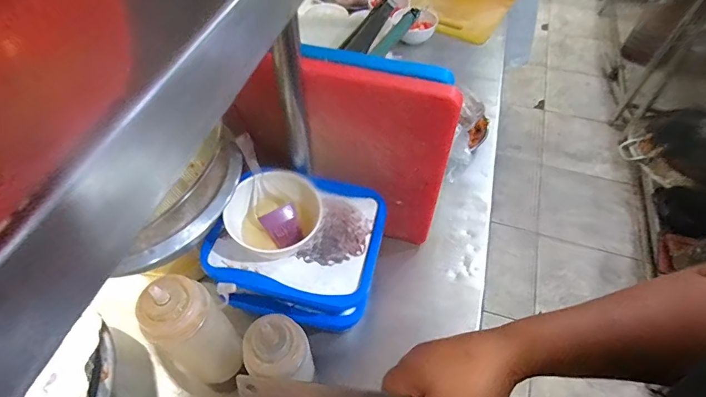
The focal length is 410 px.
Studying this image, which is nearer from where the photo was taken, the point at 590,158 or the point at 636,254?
the point at 636,254

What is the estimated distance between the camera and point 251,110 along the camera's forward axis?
526mm

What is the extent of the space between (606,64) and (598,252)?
4.409ft

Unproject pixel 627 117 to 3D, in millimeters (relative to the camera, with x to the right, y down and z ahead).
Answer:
(1439, -424, 2134)

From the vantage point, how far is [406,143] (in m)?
0.500

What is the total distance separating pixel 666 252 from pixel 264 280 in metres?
1.535

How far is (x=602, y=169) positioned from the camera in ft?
5.900

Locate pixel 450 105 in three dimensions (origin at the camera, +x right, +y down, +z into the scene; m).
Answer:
(0.103, -0.098, 0.432)

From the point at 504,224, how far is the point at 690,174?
0.744 meters

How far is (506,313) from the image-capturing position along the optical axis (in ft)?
4.482

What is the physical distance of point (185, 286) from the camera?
384mm

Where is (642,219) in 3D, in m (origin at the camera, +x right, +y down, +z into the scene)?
(1.193, 0.088, 1.674)

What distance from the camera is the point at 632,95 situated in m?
2.162

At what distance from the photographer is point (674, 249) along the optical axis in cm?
141.2

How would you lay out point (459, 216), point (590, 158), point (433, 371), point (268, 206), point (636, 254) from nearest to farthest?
1. point (433, 371)
2. point (268, 206)
3. point (459, 216)
4. point (636, 254)
5. point (590, 158)

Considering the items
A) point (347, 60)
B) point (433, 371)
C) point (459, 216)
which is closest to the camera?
point (433, 371)

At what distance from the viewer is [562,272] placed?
4.784ft

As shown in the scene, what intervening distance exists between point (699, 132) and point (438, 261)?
5.130ft

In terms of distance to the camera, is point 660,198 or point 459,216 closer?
point 459,216

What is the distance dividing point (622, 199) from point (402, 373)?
5.900ft

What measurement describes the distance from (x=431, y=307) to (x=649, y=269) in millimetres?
1406

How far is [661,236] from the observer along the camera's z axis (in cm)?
145.5

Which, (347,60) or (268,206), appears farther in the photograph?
(268,206)
